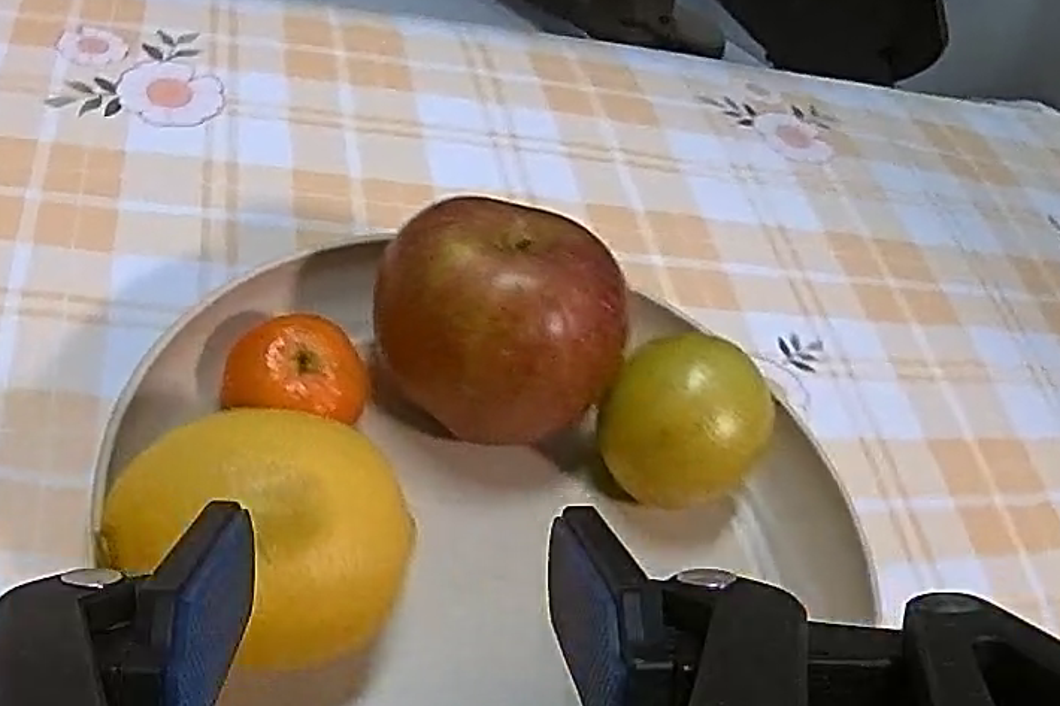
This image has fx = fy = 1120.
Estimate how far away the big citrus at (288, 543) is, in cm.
22.6
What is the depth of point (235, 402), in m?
0.266
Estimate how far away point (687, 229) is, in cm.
40.0
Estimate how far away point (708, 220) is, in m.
0.407
